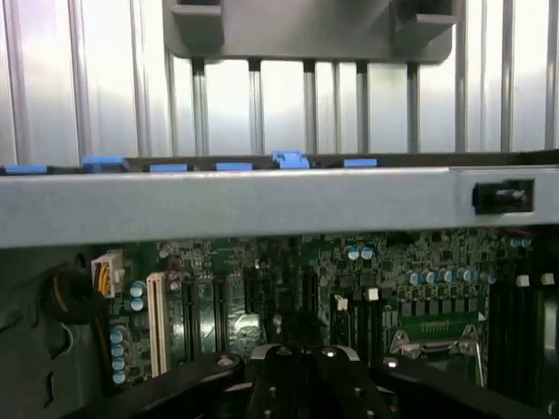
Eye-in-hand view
Is the separation between the point at (x=347, y=345) and the camera under 0.4 m?
Answer: yes
From this vantage point, how far off is the point at (x=517, y=250)? (in meters) Round it. Tell me briefly.
Answer: The camera is 0.27 m from the point at (x=517, y=250).
how far the point at (x=517, y=250) from the point at (x=374, y=122)
(in meters) Round it. Tell me briefly.
Answer: Around 0.15 m, point to point.
Taking 0.14 m as the threshold, is the point at (x=223, y=130) beyond it from the camera?
Answer: yes
Tell me the distance between the camera and the point at (x=259, y=315). (in meters) Round it. Tell me briefly.
Answer: The camera is 0.25 m from the point at (x=259, y=315).
Depth estimate for the point at (x=374, y=122), please. (in meters) Round it. Tell me briefly.
Answer: 0.27 m, roughly.
I want to know how far the point at (x=475, y=30) is from the camera. (in meters) Round it. Tell me briefly.
Answer: Close to 0.27 m.
Say the depth of the point at (x=301, y=39). (in meters) Round it. Tell me briefly.
Answer: 0.25 m.
